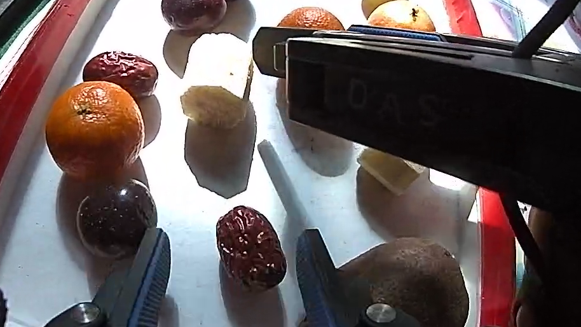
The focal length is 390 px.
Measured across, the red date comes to 0.8 in.
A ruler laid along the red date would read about 1.2 in.
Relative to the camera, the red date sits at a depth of 4.7 in.
